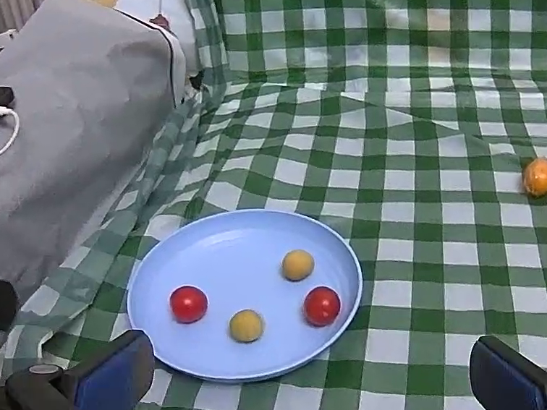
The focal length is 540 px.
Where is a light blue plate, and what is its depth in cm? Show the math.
Location: (209, 257)
Edges: (126, 309), (363, 283)
Apparent size = sqrt((363 - 126)**2 + (309 - 283)**2) = 238 px
True size ~ 20.0 cm
Distance from the camera = focal length * true size / apparent size = 540 * 20.0 / 238 = 45.4 cm
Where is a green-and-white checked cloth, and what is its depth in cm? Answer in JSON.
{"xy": [462, 134], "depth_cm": 64.6}
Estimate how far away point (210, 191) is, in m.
0.56
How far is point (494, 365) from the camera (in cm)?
11.6
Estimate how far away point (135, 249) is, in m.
0.49
